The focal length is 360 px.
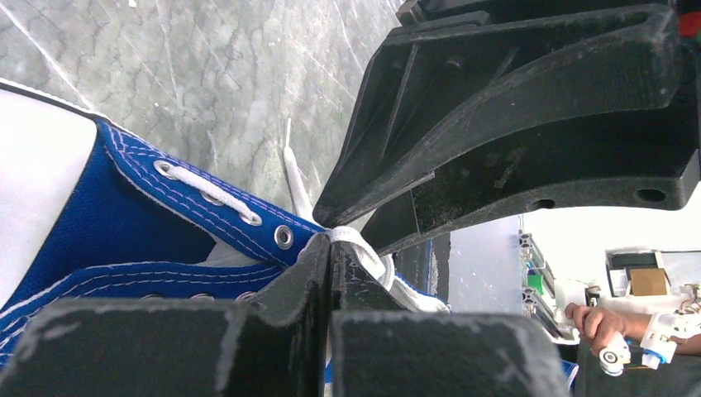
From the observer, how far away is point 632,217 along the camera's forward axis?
5.840 ft

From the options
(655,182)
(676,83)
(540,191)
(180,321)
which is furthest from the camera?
(540,191)

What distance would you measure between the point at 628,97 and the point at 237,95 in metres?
0.184

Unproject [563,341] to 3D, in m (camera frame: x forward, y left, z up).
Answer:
(0.946, -0.572, -0.378)

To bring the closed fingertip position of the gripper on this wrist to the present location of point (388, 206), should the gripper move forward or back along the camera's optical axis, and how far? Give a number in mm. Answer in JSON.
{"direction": "forward", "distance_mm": 19}

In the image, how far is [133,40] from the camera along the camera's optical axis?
0.534 ft

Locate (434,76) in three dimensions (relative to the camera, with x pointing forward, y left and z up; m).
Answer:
(0.136, -0.032, 0.047)

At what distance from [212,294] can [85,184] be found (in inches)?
2.08

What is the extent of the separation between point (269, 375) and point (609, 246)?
2.615m

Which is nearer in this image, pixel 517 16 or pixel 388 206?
pixel 517 16

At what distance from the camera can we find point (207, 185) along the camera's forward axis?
0.127 m

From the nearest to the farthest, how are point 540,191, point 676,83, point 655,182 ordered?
1. point 676,83
2. point 655,182
3. point 540,191

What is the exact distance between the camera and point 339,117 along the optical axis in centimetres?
28.7

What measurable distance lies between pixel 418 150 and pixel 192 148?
11.8 cm

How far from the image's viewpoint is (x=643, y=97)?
86mm

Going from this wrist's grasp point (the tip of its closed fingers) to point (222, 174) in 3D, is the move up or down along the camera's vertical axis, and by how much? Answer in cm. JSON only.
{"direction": "up", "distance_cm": 3.2}

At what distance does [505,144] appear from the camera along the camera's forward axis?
0.143m

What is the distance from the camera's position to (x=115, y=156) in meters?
0.109

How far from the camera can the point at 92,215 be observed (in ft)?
0.337

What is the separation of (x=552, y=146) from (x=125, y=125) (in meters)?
0.175

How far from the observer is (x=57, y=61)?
0.138 metres

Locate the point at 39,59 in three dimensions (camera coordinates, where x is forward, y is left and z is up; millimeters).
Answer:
(133, 117, 53)

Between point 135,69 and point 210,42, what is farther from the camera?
point 210,42

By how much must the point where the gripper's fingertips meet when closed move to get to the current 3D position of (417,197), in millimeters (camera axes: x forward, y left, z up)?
(10, -36, 19)

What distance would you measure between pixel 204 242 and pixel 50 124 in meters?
0.056

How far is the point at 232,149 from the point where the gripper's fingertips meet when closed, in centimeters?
9.0
